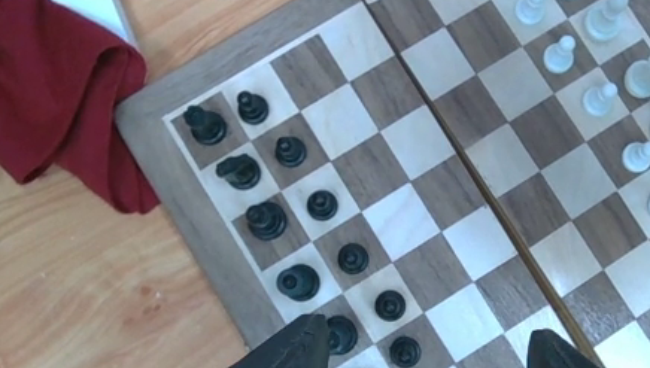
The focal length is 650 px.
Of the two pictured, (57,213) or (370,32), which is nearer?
(370,32)

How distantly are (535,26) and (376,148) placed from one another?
0.109 meters

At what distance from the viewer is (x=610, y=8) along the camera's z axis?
1.027 feet

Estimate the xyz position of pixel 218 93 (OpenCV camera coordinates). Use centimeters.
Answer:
(-5.3, -4.6, 35.3)

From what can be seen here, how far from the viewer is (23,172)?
0.357 metres

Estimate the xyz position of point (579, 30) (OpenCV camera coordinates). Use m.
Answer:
(0.137, -0.083, 0.340)

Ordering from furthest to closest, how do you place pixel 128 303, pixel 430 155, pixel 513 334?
pixel 128 303
pixel 430 155
pixel 513 334

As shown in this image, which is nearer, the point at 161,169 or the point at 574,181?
the point at 574,181

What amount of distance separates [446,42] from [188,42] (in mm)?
146

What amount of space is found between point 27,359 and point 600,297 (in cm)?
30.9

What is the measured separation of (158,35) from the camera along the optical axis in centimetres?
39.2

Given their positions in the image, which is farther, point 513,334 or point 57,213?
point 57,213

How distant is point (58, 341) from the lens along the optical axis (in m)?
0.368

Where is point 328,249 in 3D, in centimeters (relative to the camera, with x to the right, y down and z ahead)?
(0.3, 3.4, 33.4)

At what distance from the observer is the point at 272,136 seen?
0.347 m

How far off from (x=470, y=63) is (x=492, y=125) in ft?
0.117

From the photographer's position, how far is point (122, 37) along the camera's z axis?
0.370 metres

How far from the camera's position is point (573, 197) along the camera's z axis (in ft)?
1.061

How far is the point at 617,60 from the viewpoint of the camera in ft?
1.099

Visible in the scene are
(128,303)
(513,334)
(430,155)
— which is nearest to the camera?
(513,334)

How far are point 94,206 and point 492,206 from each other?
0.218 meters

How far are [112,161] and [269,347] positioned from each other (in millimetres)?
260

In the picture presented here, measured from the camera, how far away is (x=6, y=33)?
0.369m
